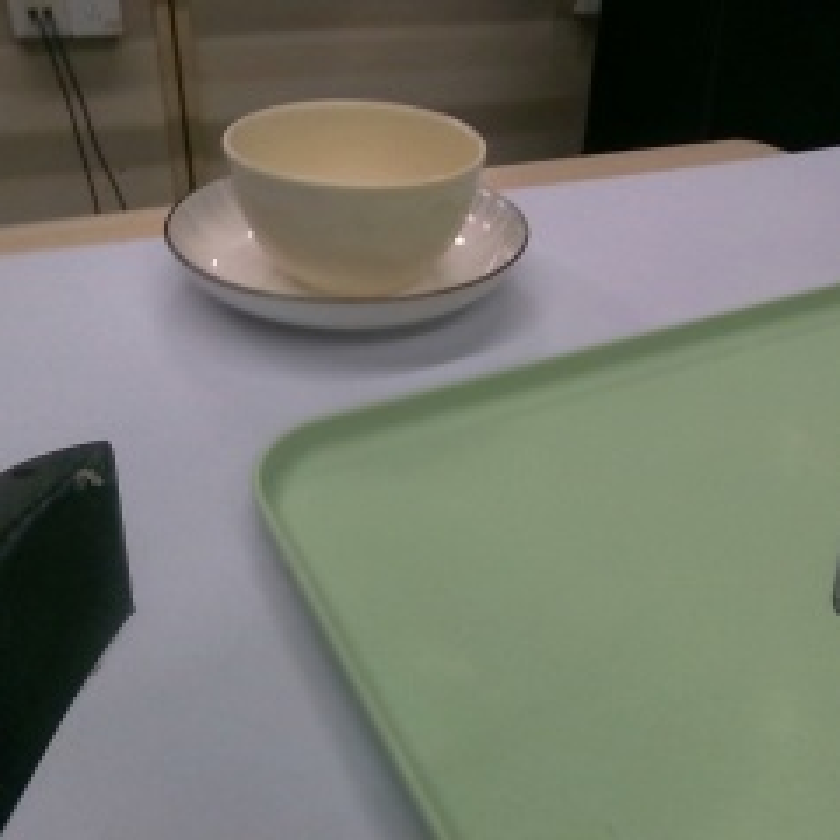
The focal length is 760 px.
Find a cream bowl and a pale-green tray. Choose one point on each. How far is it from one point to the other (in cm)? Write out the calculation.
Cream bowl: at (355, 211), depth ≈ 31.4 cm
Pale-green tray: at (558, 523), depth ≈ 25.5 cm
Offset across the image ≈ 14.1 cm
Depth offset = 31.4 − 25.5 = 5.9 cm
Total distance = √(offset across the image² + depth offset²) = √(14.1² + 5.9²) = 15.3 cm
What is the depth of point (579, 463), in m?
0.28
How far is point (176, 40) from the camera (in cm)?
138.1
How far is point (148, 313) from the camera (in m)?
0.36
